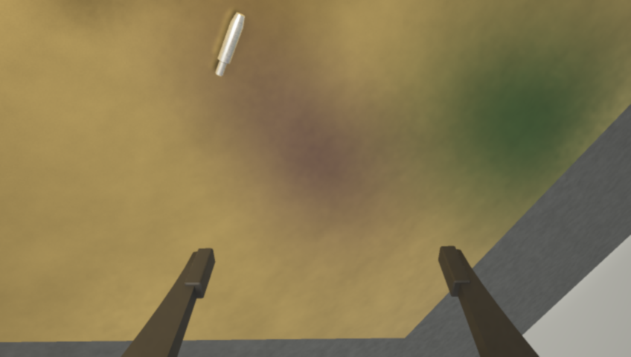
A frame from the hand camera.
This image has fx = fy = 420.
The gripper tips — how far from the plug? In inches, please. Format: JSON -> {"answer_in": 6.8}
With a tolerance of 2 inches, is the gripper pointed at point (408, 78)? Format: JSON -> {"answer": false}
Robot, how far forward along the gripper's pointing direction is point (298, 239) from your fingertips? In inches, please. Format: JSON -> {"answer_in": 9.0}
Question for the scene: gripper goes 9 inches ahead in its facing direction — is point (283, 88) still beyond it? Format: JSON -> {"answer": false}
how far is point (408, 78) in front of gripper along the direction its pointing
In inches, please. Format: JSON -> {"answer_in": 9.9}
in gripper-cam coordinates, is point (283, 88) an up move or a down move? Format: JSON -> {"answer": "up"}
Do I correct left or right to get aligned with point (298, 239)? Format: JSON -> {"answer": "left"}
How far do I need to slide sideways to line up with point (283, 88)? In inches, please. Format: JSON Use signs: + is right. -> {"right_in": -1.3}
